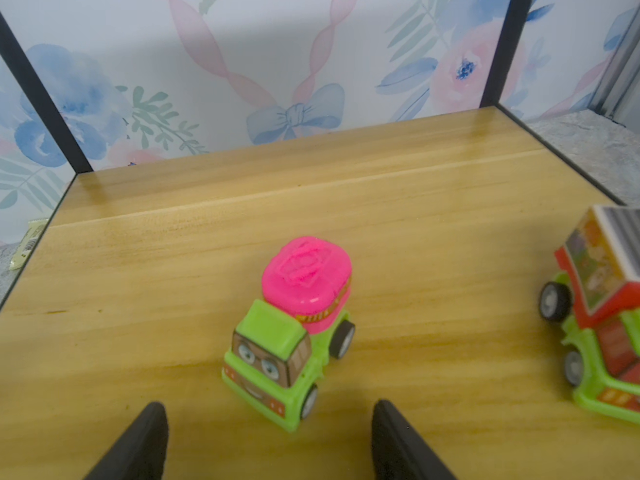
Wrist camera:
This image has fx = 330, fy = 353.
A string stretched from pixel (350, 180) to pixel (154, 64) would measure 31.9 centimetres.
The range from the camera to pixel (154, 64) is 35.8 centimetres.
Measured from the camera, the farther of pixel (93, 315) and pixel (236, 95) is pixel (236, 95).
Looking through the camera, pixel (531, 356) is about 12.3 centimetres away.
